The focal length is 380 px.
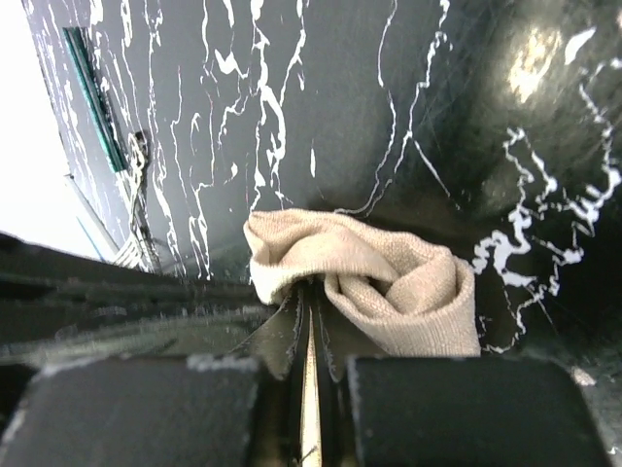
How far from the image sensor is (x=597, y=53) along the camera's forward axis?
2.74 inches

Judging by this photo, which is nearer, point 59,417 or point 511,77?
point 59,417

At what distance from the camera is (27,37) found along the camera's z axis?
439 millimetres

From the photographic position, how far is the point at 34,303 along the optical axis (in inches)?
3.80

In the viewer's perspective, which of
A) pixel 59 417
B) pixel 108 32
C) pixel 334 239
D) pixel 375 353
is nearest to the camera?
pixel 59 417

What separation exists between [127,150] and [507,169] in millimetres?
294

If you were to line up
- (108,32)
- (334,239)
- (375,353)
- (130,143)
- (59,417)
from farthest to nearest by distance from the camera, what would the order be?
1. (130,143)
2. (108,32)
3. (334,239)
4. (375,353)
5. (59,417)

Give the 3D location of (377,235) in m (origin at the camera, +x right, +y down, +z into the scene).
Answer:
(0.020, -0.001, 0.120)

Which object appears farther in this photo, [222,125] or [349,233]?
[222,125]

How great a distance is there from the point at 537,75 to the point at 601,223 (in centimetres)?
3.3

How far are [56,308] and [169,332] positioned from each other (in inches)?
1.14

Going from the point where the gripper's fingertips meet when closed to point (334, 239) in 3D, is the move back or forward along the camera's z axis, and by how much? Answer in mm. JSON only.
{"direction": "back", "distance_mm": 28}

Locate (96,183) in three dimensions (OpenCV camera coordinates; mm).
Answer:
(-251, -62, 435)

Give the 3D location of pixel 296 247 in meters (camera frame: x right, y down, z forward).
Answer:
(-0.006, 0.003, 0.131)

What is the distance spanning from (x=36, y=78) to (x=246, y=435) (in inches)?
23.65

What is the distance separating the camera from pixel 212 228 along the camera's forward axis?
230mm

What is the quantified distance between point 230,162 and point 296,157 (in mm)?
53

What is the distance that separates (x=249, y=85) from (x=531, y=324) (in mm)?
129

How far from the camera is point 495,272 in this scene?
0.100m

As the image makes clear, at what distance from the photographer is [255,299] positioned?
4.90 inches

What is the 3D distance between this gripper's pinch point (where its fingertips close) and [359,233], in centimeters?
3.5

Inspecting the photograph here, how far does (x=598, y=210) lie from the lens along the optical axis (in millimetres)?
78

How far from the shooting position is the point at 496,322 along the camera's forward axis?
0.346 feet

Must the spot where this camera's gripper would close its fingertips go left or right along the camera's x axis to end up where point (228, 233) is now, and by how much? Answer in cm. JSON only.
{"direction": "left", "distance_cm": 4.7}

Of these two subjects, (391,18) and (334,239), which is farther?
(334,239)

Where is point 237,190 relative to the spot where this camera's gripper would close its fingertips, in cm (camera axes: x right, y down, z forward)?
(-3.7, -4.3, 4.0)

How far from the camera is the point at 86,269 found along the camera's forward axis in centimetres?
10.9
